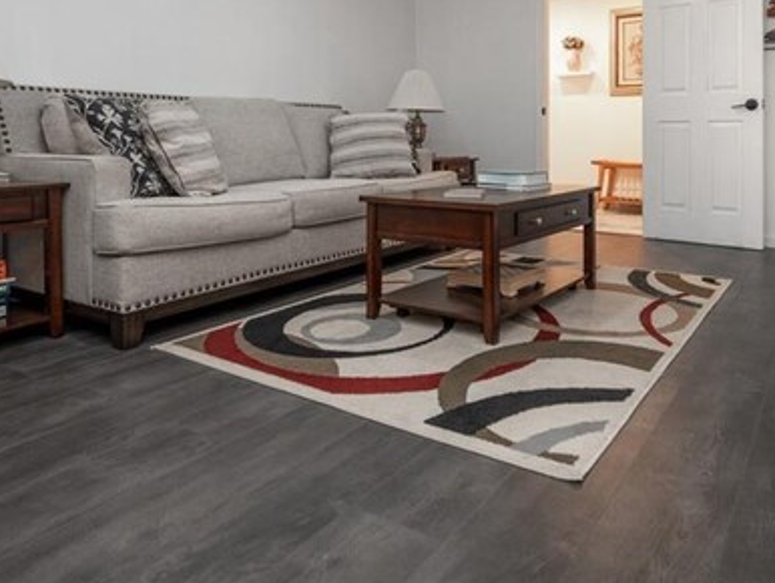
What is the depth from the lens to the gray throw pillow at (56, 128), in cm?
259.8
